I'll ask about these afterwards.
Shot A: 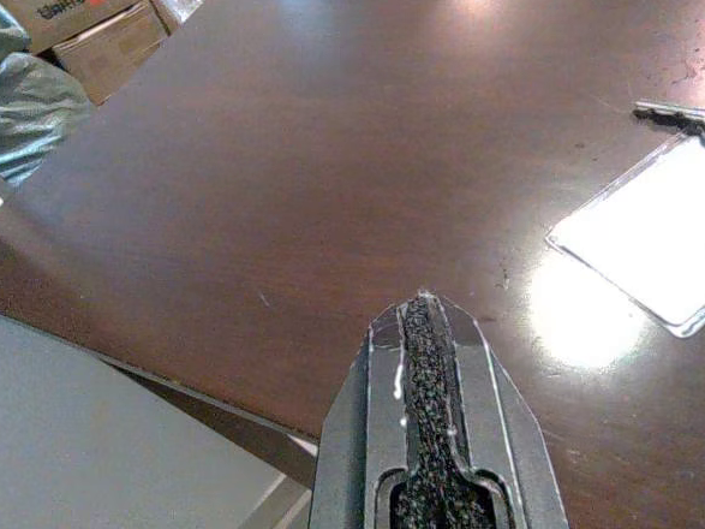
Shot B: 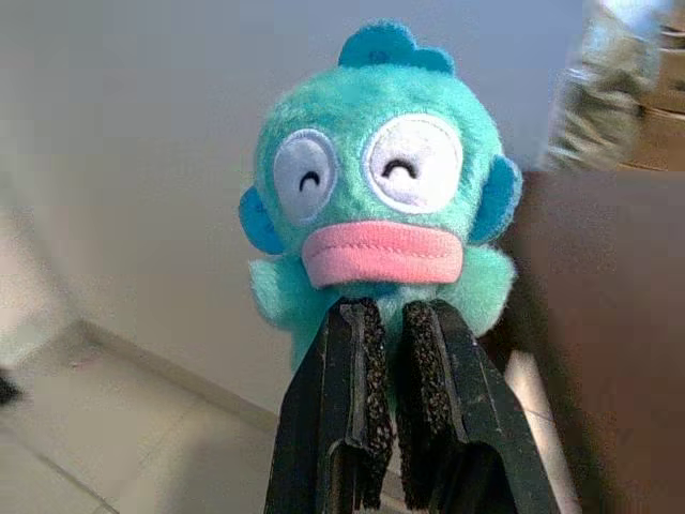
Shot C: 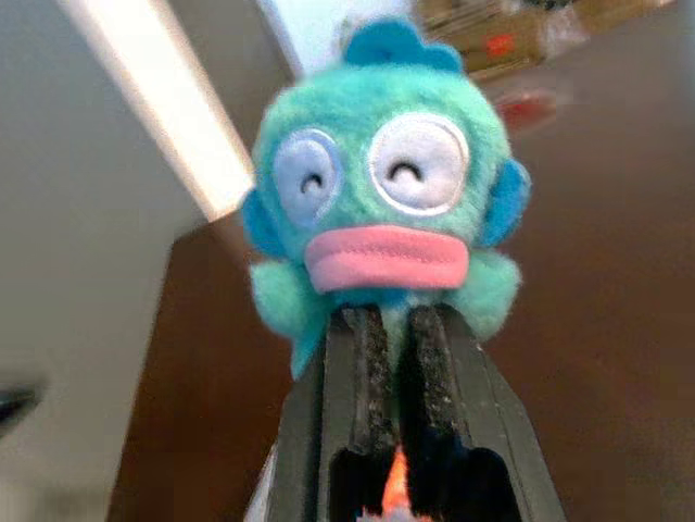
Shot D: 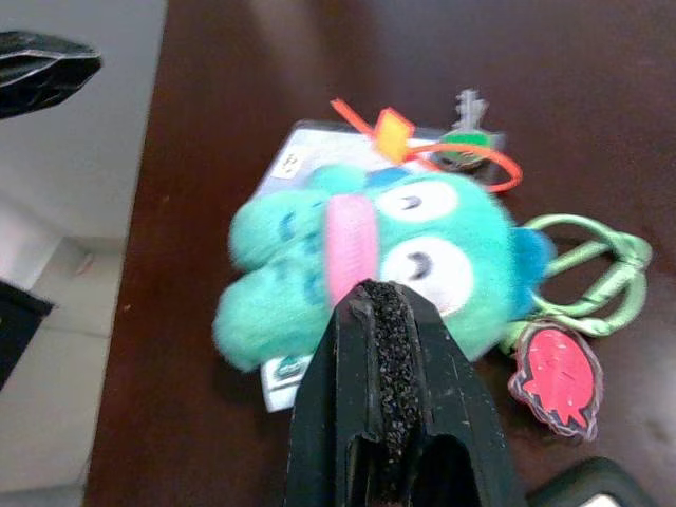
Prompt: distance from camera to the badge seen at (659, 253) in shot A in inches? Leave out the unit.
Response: 6.8

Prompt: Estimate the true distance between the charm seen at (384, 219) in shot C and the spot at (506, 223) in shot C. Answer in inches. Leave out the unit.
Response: 1.2

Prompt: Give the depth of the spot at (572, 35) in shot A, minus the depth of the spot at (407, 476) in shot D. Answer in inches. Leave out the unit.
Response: 7.6

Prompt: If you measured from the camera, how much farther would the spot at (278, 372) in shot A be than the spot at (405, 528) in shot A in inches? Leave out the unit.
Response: 5.1

